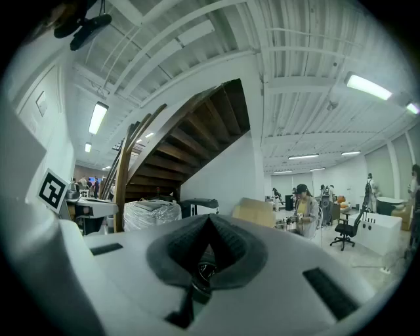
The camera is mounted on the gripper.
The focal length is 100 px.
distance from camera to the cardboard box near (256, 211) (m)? About 1.168 meters.
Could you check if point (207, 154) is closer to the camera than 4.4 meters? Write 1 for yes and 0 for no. 1
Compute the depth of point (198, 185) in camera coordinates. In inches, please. About 86.6 inches.
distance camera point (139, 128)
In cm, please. About 132.1 centimeters.
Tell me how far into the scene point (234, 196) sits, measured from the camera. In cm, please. About 186.2 centimeters.
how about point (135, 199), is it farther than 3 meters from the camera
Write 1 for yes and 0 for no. 0
